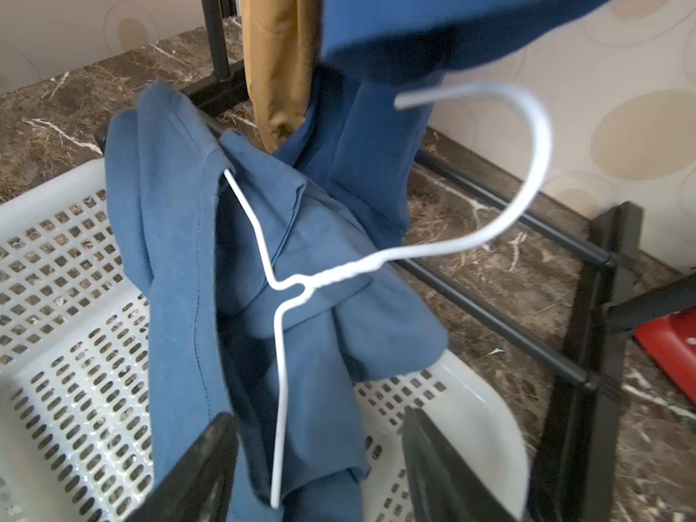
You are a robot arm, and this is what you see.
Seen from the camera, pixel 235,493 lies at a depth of 0.141m.
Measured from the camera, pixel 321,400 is 0.166m away.
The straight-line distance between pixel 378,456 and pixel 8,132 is 0.563m.
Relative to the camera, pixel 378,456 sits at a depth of 0.239m.
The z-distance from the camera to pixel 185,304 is 0.170m.
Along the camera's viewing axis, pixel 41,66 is 0.431m out.
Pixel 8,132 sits 0.335m from the camera.
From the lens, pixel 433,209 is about 0.404m away.
